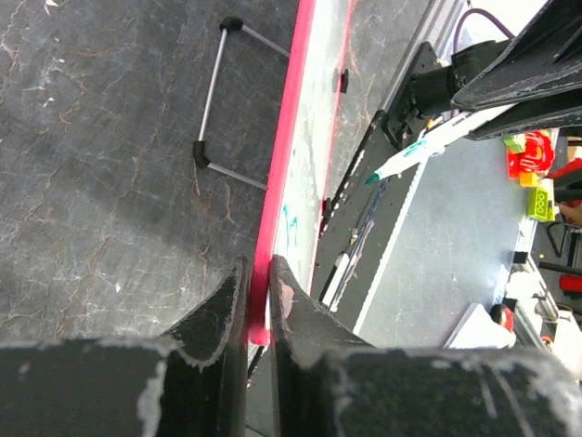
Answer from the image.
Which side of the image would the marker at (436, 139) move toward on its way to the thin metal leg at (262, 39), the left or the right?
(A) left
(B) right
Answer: A
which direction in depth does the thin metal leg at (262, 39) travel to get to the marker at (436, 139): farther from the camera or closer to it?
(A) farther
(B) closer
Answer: B
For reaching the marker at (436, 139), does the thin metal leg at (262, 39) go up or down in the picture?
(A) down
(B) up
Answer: A
